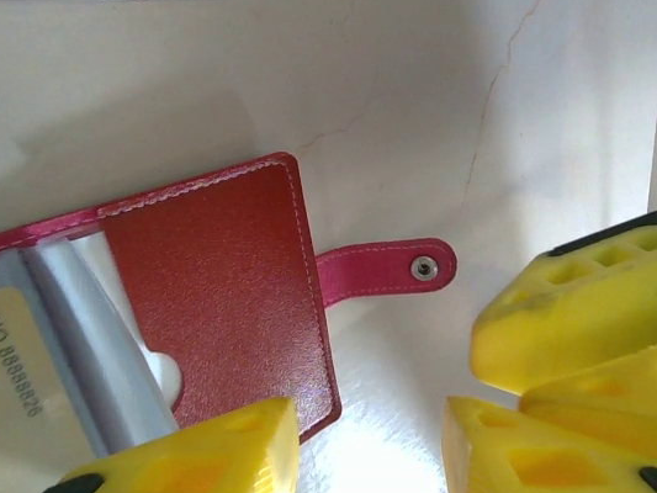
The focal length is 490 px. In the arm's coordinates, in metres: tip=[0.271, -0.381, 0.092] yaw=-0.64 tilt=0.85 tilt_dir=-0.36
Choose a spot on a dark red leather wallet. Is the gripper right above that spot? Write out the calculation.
Dark red leather wallet: pixel (222, 277)
Where the gripper would land: (198, 330)
Error right in the picture ~ 0.008 m
Error up in the picture ~ 0.014 m
Picture right, in the arm's axes = (cos(yaw), sin(yaw)) = (cos(-0.64), sin(-0.64)) = (0.802, -0.597)
Picture up, in the arm's axes = (-sin(yaw), cos(yaw)) = (0.597, 0.802)
Move = error right * picture right + error up * picture up = 0.008 * (0.802, -0.597) + 0.014 * (0.597, 0.802) = (0.015, 0.006) m
Goal = tip + move = (0.271, -0.381) + (0.015, 0.006) = (0.286, -0.375) m
Distance to move = sqrt(0.015**2 + 0.006**2) = 0.016 m
Lined up (within 0.02 m)? 0.016 < 0.02, so yes
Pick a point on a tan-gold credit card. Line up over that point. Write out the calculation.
Tan-gold credit card: pixel (25, 431)
Where the gripper would land: (198, 330)
Error right in the picture ~ -0.045 m
Error up in the picture ~ -0.007 m
Picture right, in the arm's axes = (cos(yaw), sin(yaw)) = (cos(-0.64), sin(-0.64)) = (0.802, -0.597)
Picture up, in the arm's axes = (-sin(yaw), cos(yaw)) = (0.597, 0.802)
Move = error right * picture right + error up * picture up = -0.045 * (0.802, -0.597) + (-0.007) * (0.597, 0.802) = (-0.040, 0.021) m
Goal = tip + move = (0.271, -0.381) + (-0.040, 0.021) = (0.231, -0.360) m
Distance to move = sqrt((-0.040)**2 + 0.021**2) = 0.045 m
Lined up to begin with (within 0.02 m)? 0.045 >= 0.02, so no
